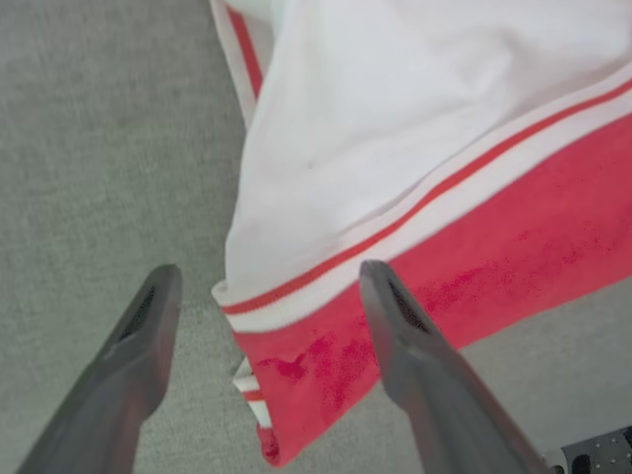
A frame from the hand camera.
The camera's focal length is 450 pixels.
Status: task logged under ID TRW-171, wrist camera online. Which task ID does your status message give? TRW-171
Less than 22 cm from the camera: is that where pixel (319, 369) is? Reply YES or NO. YES
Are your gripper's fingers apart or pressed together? Apart
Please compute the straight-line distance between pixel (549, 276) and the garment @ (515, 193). 4.2 cm
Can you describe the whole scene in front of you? A white cloth item with a wide red band and a thin red stripe lies loosely on a grey woven surface. My two dark gripper fingers reach in from the bottom of the view, one over the grey surface and the other over the red band. Part of a black object with light markings shows in the bottom right corner.
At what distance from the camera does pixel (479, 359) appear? 19.0 cm
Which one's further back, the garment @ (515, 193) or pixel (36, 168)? the garment @ (515, 193)
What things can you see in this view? Red and white cloth, grey fabric surface, two gripper fingers, part of a black patterned object
